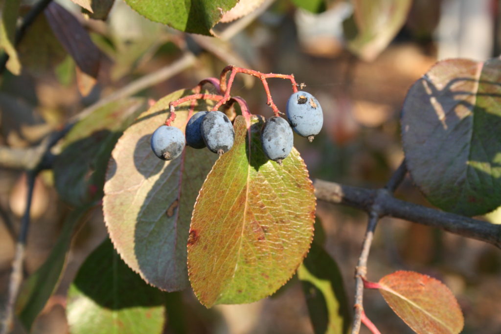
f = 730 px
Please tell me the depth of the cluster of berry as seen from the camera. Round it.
17cm
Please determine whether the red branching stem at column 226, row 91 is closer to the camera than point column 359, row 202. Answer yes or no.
yes
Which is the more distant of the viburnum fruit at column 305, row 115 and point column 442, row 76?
point column 442, row 76
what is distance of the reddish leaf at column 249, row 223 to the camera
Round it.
18cm
